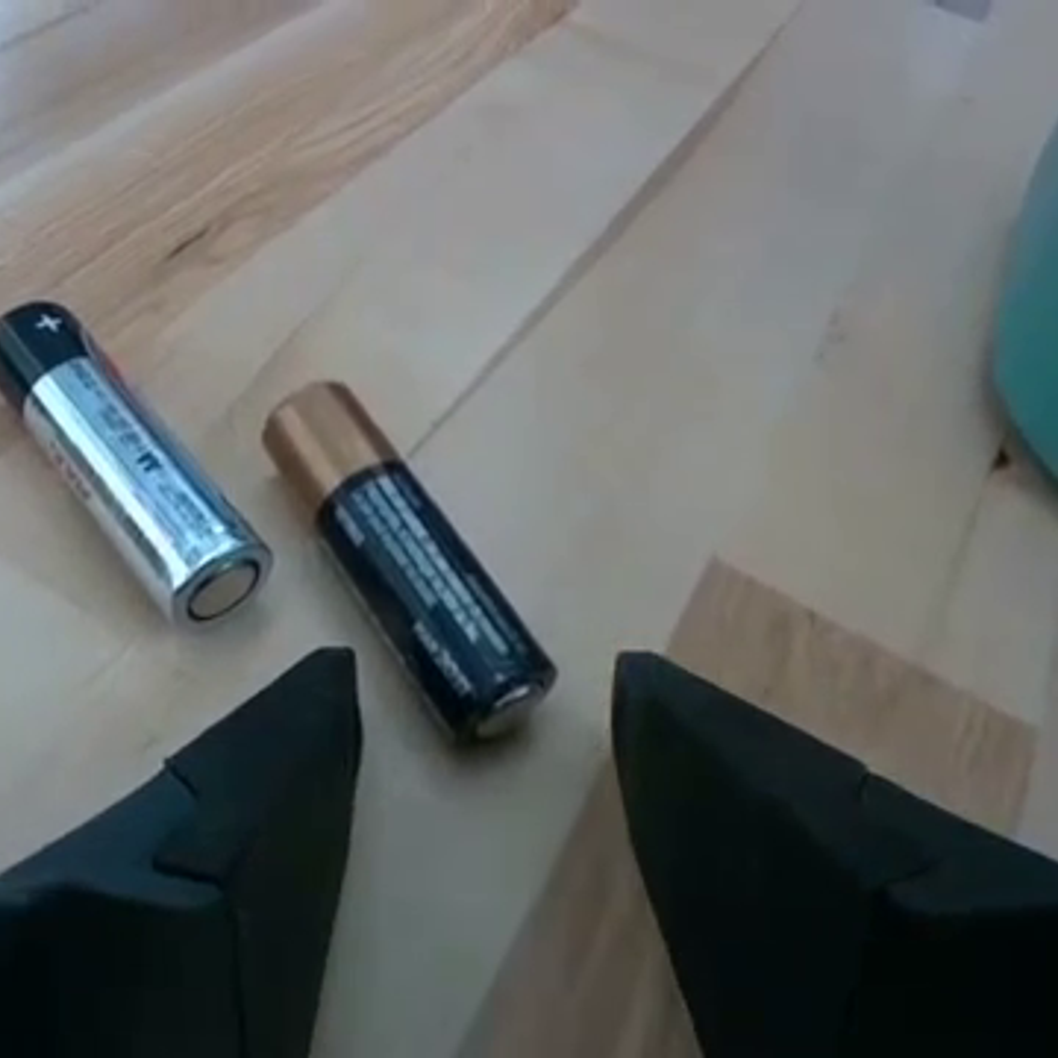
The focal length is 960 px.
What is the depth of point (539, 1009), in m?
0.094
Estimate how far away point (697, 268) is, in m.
0.162
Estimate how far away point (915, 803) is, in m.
0.069
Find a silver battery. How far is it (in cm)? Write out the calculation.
Pixel: (121, 465)
Edge pixels: (77, 494), (162, 430)
Size in pixels = √((162 - 77)² + (494 - 430)²) = 106 px
True size ≈ 1.3 cm
Depth = focal length · true size / size in pixels = 960 · 1.3 / 106 = 11.8 cm
